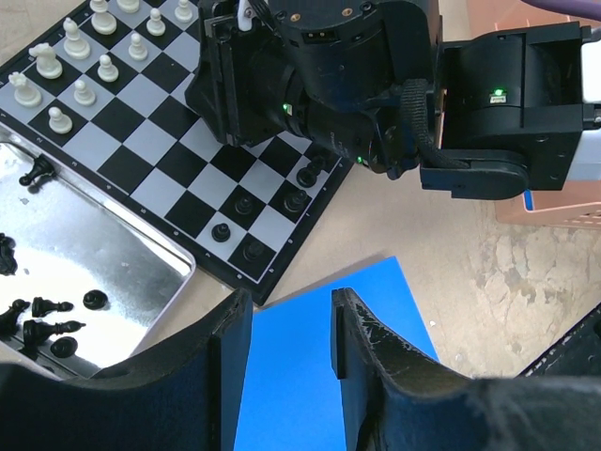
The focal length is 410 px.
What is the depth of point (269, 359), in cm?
33.9
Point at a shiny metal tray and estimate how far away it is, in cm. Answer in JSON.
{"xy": [88, 248], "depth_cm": 32.0}
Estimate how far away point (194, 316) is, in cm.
33.7
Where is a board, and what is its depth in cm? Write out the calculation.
Position in the image: (138, 146)
Edges: (47, 31), (320, 216)
Apparent span = sqrt((320 - 47)^2 + (216 - 31)^2) = 330 px
Real span: about 28.3 cm
Depth = focal length * real span / apparent span = 410 * 28.3 / 330 = 35.2 cm
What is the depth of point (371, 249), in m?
0.407
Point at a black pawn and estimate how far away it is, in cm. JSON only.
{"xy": [44, 305], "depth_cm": 29.5}
